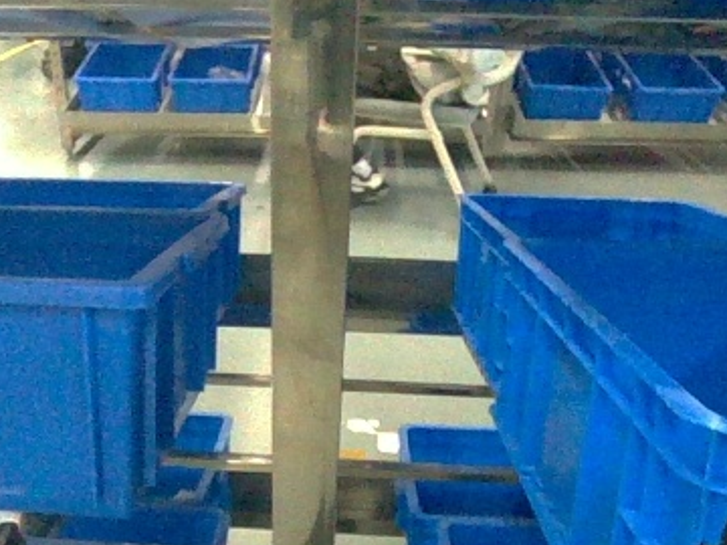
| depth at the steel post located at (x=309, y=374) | 0.427 meters. |
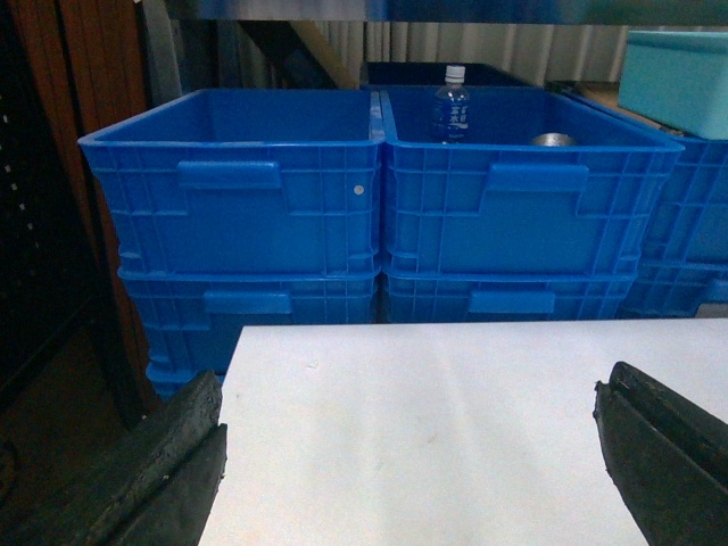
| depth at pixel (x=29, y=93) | 0.770 meters. |
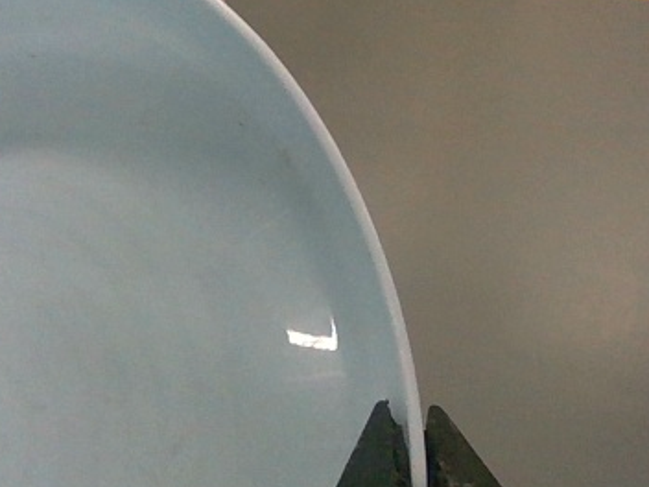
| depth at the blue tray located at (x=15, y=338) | 0.136 meters. |
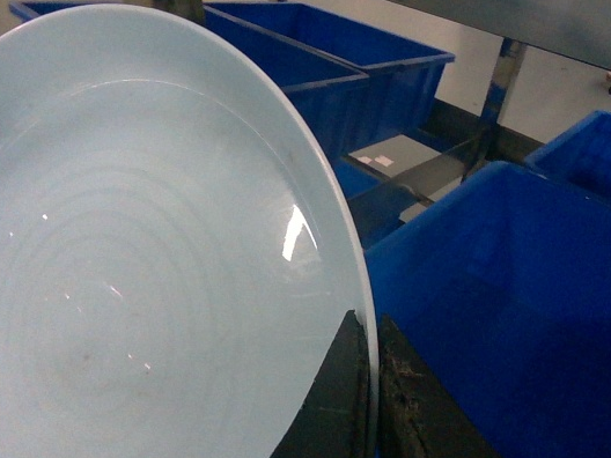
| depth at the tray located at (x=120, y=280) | 0.133 meters. |
